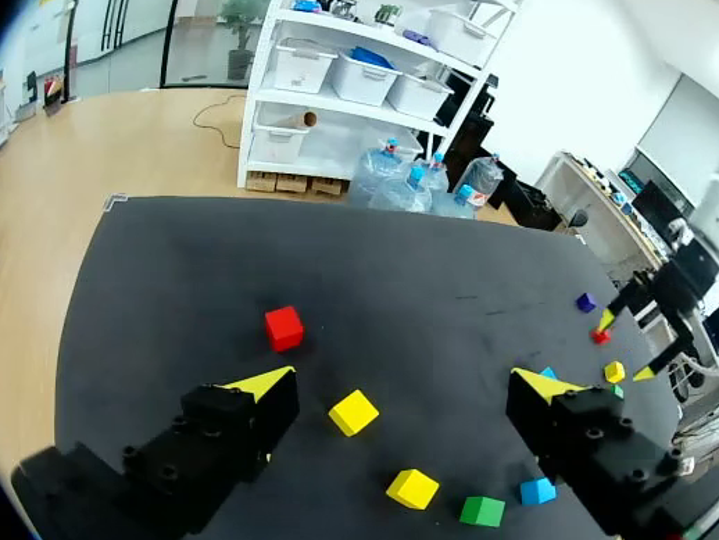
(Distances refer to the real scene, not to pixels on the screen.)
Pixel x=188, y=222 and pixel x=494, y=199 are 231.7 cm apart.
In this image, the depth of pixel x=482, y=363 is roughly 33.9 cm.
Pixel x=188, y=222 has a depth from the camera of 34.2 cm.
